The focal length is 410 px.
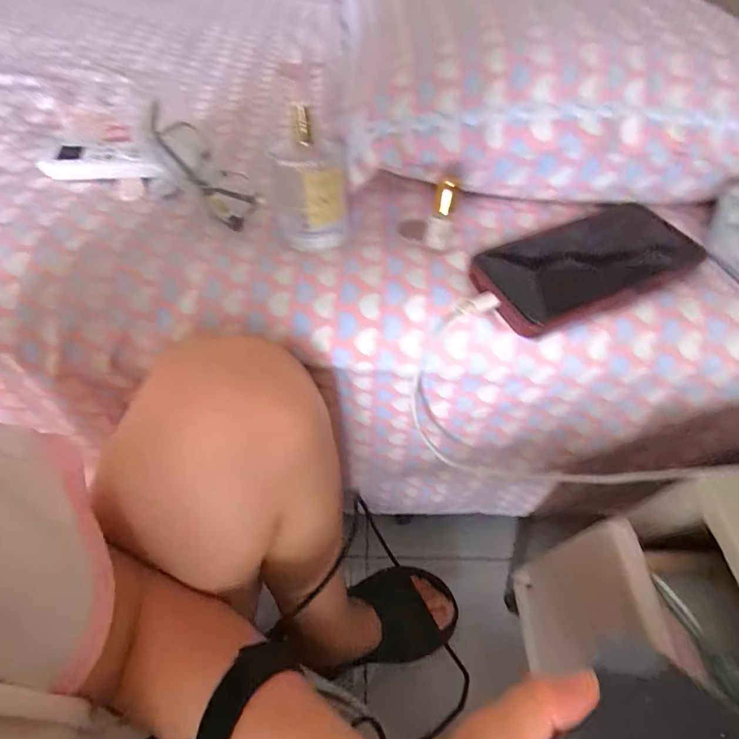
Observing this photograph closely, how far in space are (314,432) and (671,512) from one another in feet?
0.789

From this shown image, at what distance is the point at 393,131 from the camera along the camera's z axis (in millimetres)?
279

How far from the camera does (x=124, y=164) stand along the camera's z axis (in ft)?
1.122

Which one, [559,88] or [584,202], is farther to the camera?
[584,202]

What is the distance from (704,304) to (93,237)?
1.440 ft

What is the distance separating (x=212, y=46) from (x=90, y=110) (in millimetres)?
181

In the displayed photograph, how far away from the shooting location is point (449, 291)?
0.951 feet

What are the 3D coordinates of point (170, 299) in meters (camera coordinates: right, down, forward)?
(-0.138, -0.049, 0.281)

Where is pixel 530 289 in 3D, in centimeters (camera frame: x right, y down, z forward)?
(15.2, -7.5, 38.4)

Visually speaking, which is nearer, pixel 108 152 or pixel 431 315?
pixel 431 315

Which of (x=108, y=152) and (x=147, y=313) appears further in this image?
(x=108, y=152)

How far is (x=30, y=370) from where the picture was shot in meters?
0.288

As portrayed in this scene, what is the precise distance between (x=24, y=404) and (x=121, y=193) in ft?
0.615

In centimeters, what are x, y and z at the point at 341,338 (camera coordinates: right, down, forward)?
(-2.0, -2.2, 28.5)

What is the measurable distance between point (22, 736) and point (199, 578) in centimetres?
10.0

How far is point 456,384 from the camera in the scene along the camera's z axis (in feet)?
0.984

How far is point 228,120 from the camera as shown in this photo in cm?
42.3

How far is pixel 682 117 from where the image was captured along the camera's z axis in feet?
0.894

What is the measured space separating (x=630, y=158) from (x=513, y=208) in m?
0.087

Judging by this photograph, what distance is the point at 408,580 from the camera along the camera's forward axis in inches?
21.50

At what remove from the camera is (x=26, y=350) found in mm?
279
